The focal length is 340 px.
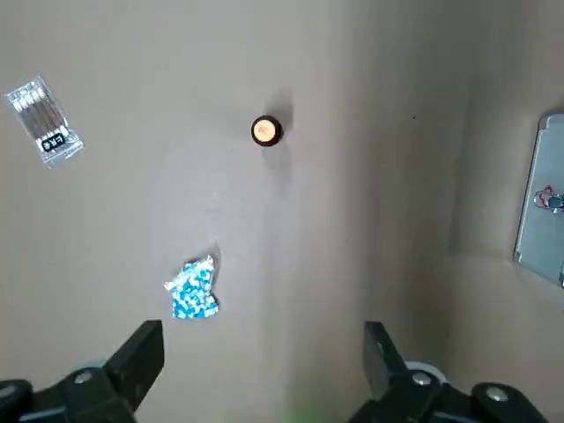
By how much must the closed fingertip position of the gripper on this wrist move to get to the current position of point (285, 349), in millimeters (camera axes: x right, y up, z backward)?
(13, -204, -497)

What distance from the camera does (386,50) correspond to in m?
0.53

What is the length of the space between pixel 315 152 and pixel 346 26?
7.74 inches

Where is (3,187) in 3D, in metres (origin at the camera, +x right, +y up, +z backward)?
(-0.492, 0.051, -0.597)

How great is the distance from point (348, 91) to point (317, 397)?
1.887ft

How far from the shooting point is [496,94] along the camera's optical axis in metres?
0.54

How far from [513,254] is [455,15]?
407mm

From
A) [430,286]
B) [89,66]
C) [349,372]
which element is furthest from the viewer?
[349,372]

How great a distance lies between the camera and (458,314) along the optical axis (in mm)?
626

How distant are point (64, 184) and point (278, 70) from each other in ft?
1.37

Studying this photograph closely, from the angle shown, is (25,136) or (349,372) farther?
(349,372)

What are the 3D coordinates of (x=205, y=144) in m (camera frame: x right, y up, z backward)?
(-0.130, 0.121, -0.571)

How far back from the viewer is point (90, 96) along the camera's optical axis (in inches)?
22.02

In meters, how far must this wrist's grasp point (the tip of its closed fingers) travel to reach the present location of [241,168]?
0.45

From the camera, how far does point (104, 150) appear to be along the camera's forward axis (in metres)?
0.58

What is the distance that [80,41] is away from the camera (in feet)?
1.78

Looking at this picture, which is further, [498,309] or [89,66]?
[498,309]

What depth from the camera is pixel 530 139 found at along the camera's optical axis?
0.55 metres

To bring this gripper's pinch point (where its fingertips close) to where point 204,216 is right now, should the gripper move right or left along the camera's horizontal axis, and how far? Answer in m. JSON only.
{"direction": "left", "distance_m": 0.131}

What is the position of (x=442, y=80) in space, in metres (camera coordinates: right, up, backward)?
(0.253, 0.216, -0.538)

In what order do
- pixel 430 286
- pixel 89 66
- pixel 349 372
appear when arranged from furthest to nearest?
pixel 349 372, pixel 430 286, pixel 89 66

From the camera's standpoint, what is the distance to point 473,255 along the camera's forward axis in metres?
0.60

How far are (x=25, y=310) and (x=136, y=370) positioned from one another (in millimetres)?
706

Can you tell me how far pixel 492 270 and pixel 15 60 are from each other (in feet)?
2.89

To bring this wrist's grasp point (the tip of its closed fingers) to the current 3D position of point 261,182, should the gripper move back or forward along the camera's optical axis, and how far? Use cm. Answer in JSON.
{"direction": "forward", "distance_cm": 42.7}

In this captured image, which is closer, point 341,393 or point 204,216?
point 204,216

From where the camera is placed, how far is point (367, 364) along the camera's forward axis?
0.13 m
